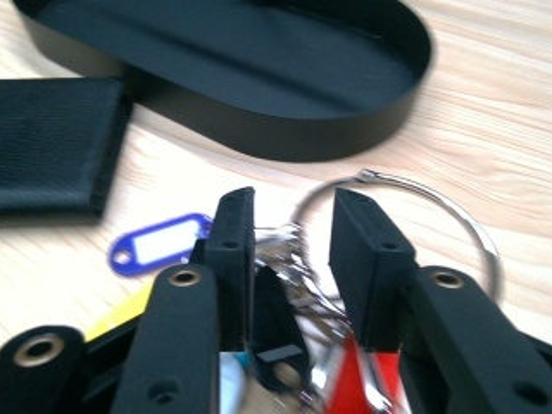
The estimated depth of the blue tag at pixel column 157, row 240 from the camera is 159 mm.
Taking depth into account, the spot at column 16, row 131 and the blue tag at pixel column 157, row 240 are 93 mm apart.
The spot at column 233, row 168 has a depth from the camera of 192 mm.
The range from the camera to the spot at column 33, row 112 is 184 mm.
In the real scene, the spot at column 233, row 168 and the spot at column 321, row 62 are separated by 102 mm, point to point.
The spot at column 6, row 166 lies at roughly 163 mm from the camera.
